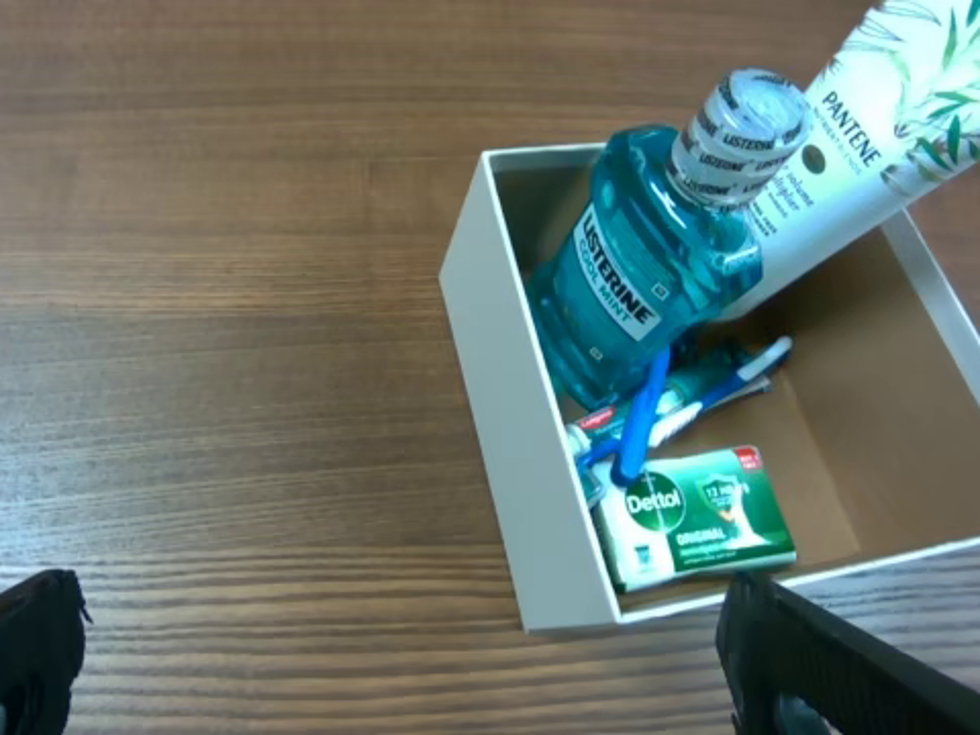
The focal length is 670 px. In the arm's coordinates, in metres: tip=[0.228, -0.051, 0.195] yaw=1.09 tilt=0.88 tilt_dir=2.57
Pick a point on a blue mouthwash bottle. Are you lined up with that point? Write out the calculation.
Blue mouthwash bottle: pixel (631, 276)
Spot straight below the gripper: (347, 642)
Error right in the picture ≈ 0.099 m
Error up in the picture ≈ 0.127 m
Picture right, in the arm's axes = (cos(yaw), sin(yaw)) = (cos(1.09), sin(1.09)) = (0.462, 0.887)
Picture up, in the arm's axes = (-sin(yaw), cos(yaw)) = (-0.887, 0.462)
Move = error right * picture right + error up * picture up = 0.099 * (0.462, 0.887) + 0.127 * (-0.887, 0.462) = (-0.067, 0.146) m
Goal = tip + move = (0.228, -0.051) + (-0.067, 0.146) = (0.161, 0.095) m
Length of the move = sqrt((-0.067)^2 + 0.146^2) = 0.161 m
Lined up (within 0.02 m)? 0.161 >= 0.02, so no
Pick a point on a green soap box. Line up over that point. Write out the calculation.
Green soap box: pixel (695, 519)
Spot straight below the gripper: (347, 642)
Error right in the picture ≈ 0.151 m
Error up in the picture ≈ 0.052 m
Picture right, in the arm's axes = (cos(yaw), sin(yaw)) = (cos(1.09), sin(1.09)) = (0.462, 0.887)
Picture up, in the arm's axes = (-sin(yaw), cos(yaw)) = (-0.887, 0.462)
Move = error right * picture right + error up * picture up = 0.151 * (0.462, 0.887) + 0.052 * (-0.887, 0.462) = (0.024, 0.158) m
Goal = tip + move = (0.228, -0.051) + (0.024, 0.158) = (0.252, 0.107) m
Length of the move = sqrt(0.024^2 + 0.158^2) = 0.160 m
Lined up before moving (within 0.02 m)? 0.160 >= 0.02, so no
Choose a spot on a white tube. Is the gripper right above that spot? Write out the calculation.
White tube: pixel (895, 113)
Spot straight below the gripper: (347, 642)
Error right in the picture ≈ 0.175 m
Error up in the picture ≈ 0.166 m
Picture right, in the arm's axes = (cos(yaw), sin(yaw)) = (cos(1.09), sin(1.09)) = (0.462, 0.887)
Picture up, in the arm's axes = (-sin(yaw), cos(yaw)) = (-0.887, 0.462)
Move = error right * picture right + error up * picture up = 0.175 * (0.462, 0.887) + 0.166 * (-0.887, 0.462) = (-0.066, 0.232) m
Goal = tip + move = (0.228, -0.051) + (-0.066, 0.232) = (0.162, 0.181) m
Length of the move = sqrt((-0.066)^2 + 0.232^2) = 0.241 m
Lined up (within 0.02 m)? 0.241 >= 0.02, so no
